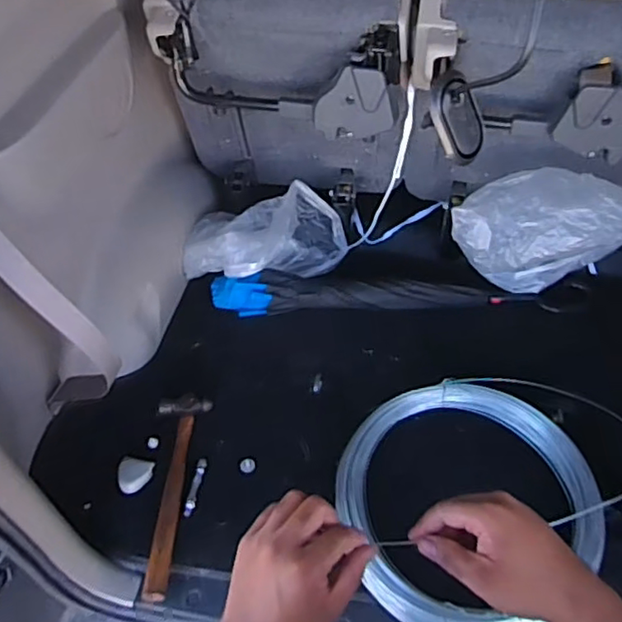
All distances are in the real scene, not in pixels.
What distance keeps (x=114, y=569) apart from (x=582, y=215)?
0.992 m

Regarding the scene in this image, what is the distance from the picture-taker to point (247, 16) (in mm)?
1056

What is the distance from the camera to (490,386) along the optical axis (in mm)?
1127

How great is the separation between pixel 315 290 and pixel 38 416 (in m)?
0.562

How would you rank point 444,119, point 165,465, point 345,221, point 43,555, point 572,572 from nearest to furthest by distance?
point 444,119
point 572,572
point 43,555
point 165,465
point 345,221

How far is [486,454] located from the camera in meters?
1.068

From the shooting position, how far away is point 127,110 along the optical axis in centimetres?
115.9

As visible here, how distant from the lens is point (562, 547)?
49.7cm

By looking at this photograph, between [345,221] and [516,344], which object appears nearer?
[516,344]

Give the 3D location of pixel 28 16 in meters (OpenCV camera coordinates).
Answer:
(-0.433, -0.452, 0.917)

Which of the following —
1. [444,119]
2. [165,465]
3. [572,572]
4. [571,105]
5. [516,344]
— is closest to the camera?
[444,119]

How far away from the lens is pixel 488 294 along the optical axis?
1282mm

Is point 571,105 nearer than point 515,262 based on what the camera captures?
Yes

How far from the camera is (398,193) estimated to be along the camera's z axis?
1.418 m

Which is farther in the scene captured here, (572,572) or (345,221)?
(345,221)

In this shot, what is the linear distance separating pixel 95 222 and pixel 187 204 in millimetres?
296

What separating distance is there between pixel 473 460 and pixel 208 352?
559 millimetres

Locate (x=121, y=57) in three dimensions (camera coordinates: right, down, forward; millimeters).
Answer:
(-356, -478, 1121)

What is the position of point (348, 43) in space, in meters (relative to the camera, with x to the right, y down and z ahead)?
(0.067, -0.480, 1.048)

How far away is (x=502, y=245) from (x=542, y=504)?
0.465 m

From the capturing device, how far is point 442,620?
86.6 centimetres

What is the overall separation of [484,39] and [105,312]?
824 millimetres

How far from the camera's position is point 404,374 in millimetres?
1190
